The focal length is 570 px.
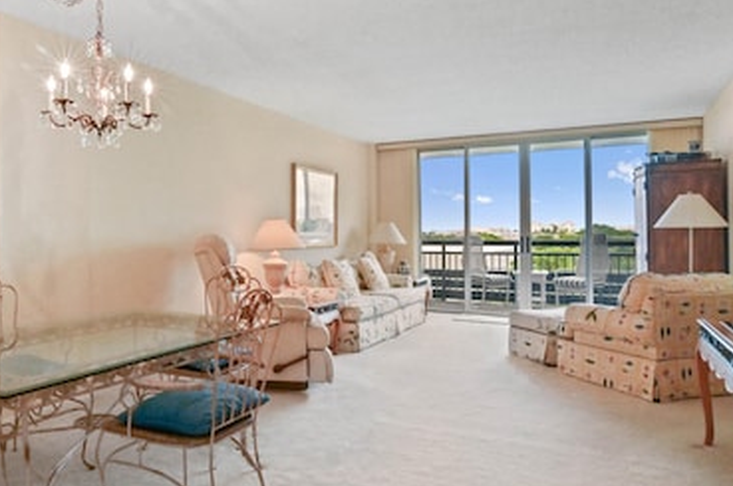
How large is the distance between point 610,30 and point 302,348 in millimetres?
3040

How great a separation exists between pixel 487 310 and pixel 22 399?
747cm

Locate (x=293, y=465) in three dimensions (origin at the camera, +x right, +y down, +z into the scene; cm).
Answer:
(-39, 113, 291)

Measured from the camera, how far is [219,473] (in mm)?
2748

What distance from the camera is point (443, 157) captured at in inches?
345

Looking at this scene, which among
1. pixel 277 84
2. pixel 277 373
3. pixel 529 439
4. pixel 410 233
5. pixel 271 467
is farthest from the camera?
pixel 410 233

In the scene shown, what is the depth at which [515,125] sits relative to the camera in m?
7.61

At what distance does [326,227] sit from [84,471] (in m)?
5.12

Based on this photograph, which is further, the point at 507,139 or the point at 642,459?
the point at 507,139

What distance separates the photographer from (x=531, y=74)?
5.18 metres

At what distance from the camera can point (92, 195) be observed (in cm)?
384

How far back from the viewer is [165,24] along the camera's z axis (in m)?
3.49

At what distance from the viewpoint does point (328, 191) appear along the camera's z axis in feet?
24.9

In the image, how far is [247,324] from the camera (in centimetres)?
240

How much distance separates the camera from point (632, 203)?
25.9 feet

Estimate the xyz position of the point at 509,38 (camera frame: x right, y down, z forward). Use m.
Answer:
(0.95, -1.42, 4.18)

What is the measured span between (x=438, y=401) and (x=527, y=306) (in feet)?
14.7

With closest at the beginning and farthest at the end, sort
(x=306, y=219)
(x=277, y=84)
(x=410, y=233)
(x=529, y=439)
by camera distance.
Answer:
(x=529, y=439)
(x=277, y=84)
(x=306, y=219)
(x=410, y=233)

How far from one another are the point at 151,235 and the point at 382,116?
333 cm

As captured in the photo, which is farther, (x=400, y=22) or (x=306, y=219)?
(x=306, y=219)

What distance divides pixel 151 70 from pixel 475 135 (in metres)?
5.05

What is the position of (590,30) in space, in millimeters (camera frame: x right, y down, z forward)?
(1443, -1419, 4112)

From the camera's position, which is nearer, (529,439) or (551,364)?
(529,439)
